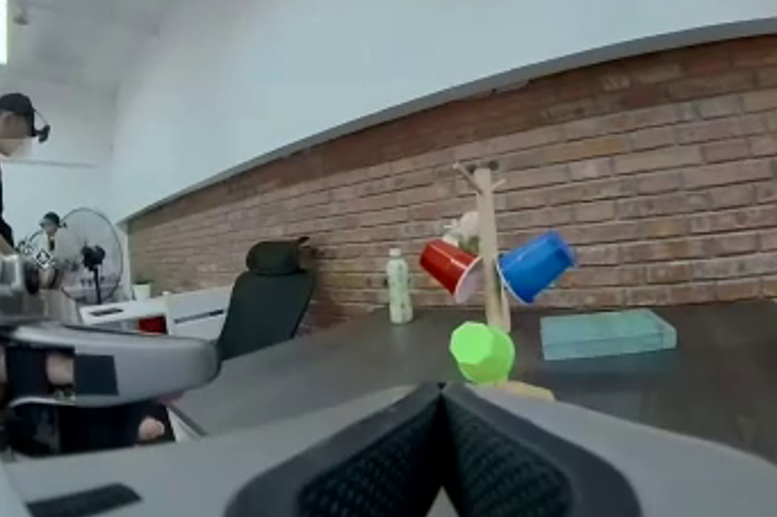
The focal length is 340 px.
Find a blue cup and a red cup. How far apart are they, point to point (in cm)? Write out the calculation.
Blue cup: pixel (532, 267), depth ≈ 39.9 cm
Red cup: pixel (454, 267), depth ≈ 44.6 cm
Difference across the image ≈ 9.1 cm
Depth difference = 44.6 - 39.9 = 4.7 cm
Total distance = √(difference across the image² + depth difference²) = √(9.1² + 4.7²) = 10.2 cm
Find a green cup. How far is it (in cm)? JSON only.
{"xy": [479, 349], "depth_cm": 35.3}
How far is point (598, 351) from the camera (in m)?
0.579
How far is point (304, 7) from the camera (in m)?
1.318
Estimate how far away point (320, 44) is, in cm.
125.2
